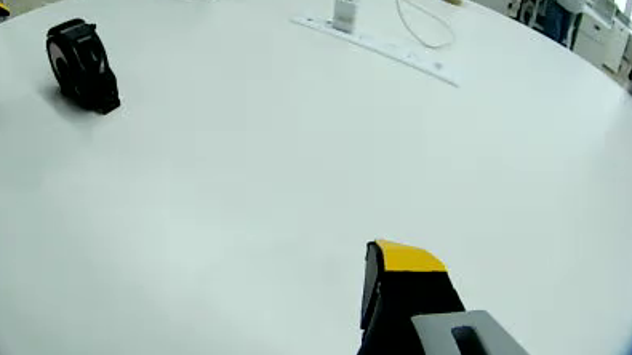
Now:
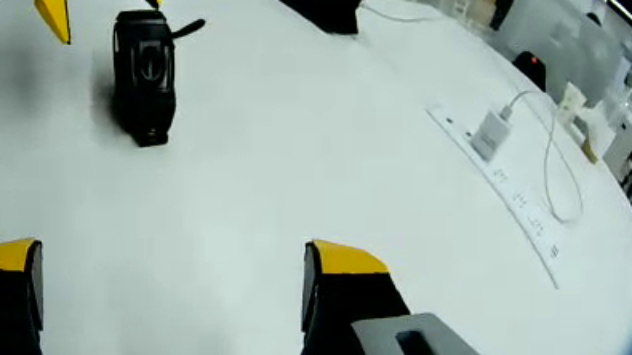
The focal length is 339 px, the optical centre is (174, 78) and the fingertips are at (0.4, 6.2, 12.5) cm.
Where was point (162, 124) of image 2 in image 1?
[113, 92]
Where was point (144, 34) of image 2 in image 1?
[78, 34]
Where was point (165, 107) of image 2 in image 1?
[110, 80]
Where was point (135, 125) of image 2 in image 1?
[94, 100]
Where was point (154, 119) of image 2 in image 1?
[106, 90]
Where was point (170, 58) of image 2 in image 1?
[100, 44]
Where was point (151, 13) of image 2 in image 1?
[74, 21]
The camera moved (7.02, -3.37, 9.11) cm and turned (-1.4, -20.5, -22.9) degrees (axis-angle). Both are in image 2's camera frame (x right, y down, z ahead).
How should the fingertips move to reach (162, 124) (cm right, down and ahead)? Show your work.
Same point in image 1: (113, 92)
Lens distortion: small
Without the rotation = (113, 92) rotated by (1.4, 20.5, 22.9) degrees = (233, 83)
Shift in x = 233 − 162 = 71 px
Pixels from centre = 233 − 174 = 59 px
Depth = (focal length × move right − pixels from centre × move ahead) ÷ shift = (339 × 7.02 − 59 × 9.11) ÷ 71 = (2379.78 − 537.49) ÷ 71 = 1842.29 ÷ 71 = 25.9 cm
Right of the camera = (x − centre x) × depth ÷ focal length = (162 − 174) × 25.9 ÷ 339 = -0.9 cm
Down from the camera = (y − centre y) × depth ÷ focal length = (124 − 78) × 25.9 ÷ 339 = 3.5 cm
Offset = (right, down, depth) − fingertips = (-0.9, 3.5, 25.9) − (0.4, 6.2, 12.5) = (-1.3, -2.7, 13.4) cm
Would closing now pinch that exact spot? no
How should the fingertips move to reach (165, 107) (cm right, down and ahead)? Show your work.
Same point in image 1: (110, 80)
Lens distortion: small
Without the rotation = (110, 80) rotated by (1.4, 20.5, 22.9) degrees = (235, 71)
Shift in x = 235 − 165 = 70 px
Pixels from centre = 235 − 174 = 61 px
Depth = (focal length × move right − pixels from centre × move ahead) ÷ shift = (339 × 7.02 − 61 × 9.11) ÷ 70 = (2379.78 − 555.71) ÷ 70 = 1824.07 ÷ 70 = 26.1 cm
Right of the camera = (x − centre x) × depth ÷ focal length = (165 − 174) × 26.1 ÷ 339 = -0.7 cm
Down from the camera = (y − centre y) × depth ÷ focal length = (107 − 78) × 26.1 ÷ 339 = 2.2 cm
Offset = (right, down, depth) − fingertips = (-0.7, 2.2, 26.1) − (0.4, 6.2, 12.5) = (-1.1, -4.0, 13.6) cm
Would closing now pinch that exact spot? no
